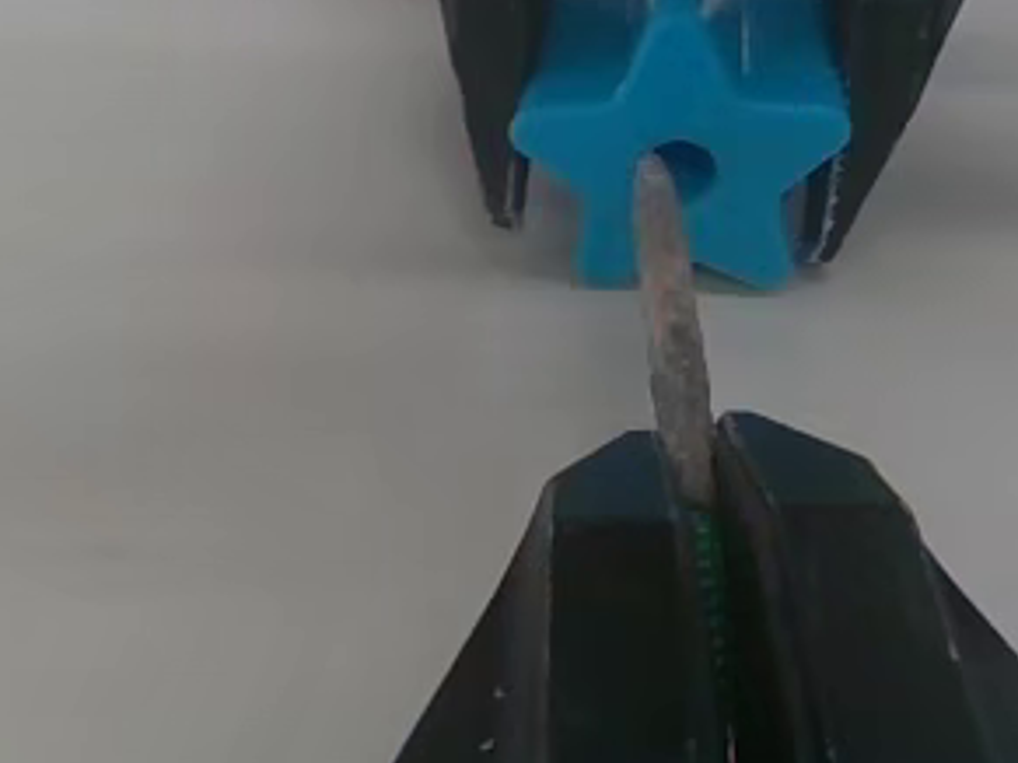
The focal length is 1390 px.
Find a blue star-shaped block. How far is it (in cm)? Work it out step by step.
Location: (676, 138)
Edge pixels: (544, 59), (835, 160)
Apparent size = √((835 − 544)² + (160 − 59)²) = 308 px
True size ≈ 3.2 cm
Depth = focal length × true size ÷ apparent size = 1390 × 3.2 ÷ 308 = 14.4 cm
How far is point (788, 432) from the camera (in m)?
0.09
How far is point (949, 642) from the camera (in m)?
0.07
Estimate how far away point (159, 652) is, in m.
0.11
